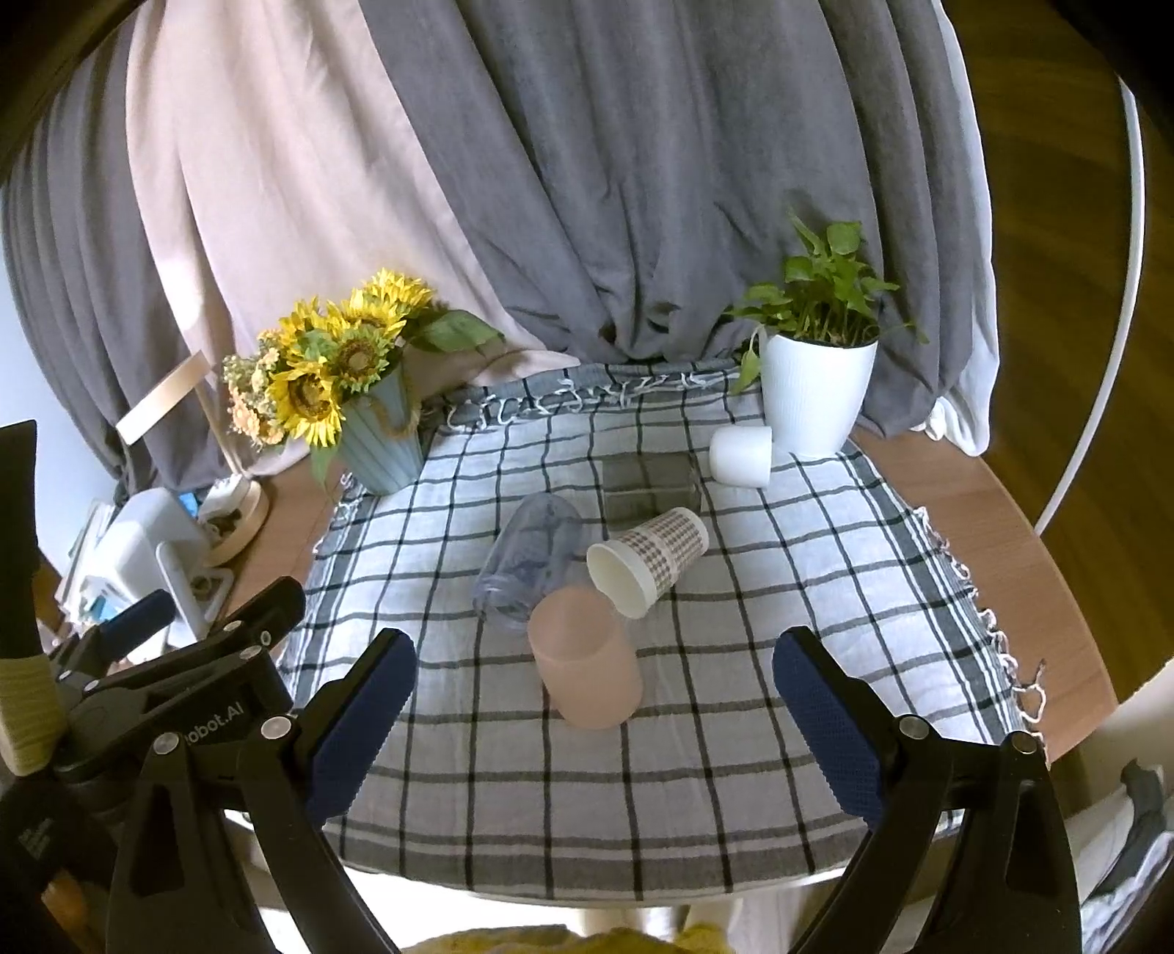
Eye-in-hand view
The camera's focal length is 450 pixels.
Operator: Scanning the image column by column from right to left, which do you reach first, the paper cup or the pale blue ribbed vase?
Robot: The paper cup
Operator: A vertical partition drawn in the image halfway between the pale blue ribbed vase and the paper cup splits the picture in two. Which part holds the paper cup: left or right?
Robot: Right
